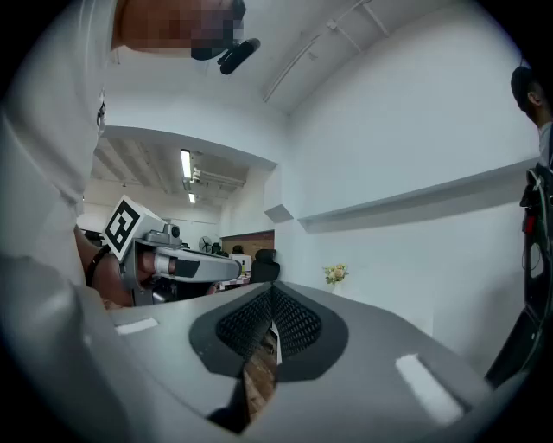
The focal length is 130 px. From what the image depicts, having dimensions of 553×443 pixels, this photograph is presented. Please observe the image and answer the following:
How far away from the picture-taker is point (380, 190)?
68.3 cm

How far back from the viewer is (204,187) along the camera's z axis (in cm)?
396.2

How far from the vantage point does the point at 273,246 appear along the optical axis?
6.869 feet

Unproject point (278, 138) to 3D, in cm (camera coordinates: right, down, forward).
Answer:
(2.8, -109.5, 159.0)

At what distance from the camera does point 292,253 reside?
130.9cm

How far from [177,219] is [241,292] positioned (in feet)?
23.386

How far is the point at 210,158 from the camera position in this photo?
289.3 centimetres

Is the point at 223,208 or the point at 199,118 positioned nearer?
the point at 199,118

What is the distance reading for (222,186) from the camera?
13.837 ft

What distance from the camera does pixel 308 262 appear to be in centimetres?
133.6

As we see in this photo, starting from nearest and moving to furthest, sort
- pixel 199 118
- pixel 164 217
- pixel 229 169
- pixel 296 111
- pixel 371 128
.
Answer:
pixel 371 128, pixel 199 118, pixel 296 111, pixel 229 169, pixel 164 217

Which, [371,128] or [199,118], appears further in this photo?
[199,118]

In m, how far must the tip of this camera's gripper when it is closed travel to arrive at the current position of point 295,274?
1.259

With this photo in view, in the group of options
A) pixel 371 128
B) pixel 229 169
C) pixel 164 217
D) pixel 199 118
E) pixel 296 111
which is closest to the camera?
pixel 371 128

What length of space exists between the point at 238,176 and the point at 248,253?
89.51 inches

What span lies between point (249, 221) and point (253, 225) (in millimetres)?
275

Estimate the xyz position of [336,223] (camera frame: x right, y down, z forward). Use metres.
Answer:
(0.545, 0.039, 1.122)

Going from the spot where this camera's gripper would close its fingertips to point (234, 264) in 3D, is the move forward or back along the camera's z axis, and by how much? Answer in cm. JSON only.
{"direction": "forward", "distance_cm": 4.3}

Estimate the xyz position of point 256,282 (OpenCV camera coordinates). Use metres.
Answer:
(-0.251, 0.778, 1.507)

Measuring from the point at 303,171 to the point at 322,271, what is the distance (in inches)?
41.08

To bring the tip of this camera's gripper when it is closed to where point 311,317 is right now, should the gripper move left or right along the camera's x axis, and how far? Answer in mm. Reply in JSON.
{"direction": "right", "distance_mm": 28}

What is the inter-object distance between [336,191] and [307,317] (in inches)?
41.63

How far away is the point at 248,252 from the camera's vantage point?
2987 millimetres

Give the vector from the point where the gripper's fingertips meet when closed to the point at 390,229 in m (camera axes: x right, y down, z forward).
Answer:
(0.787, 0.018, 0.615)

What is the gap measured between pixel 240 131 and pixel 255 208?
149.9 centimetres

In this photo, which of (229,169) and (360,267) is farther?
(229,169)

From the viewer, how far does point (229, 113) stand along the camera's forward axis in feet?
4.115
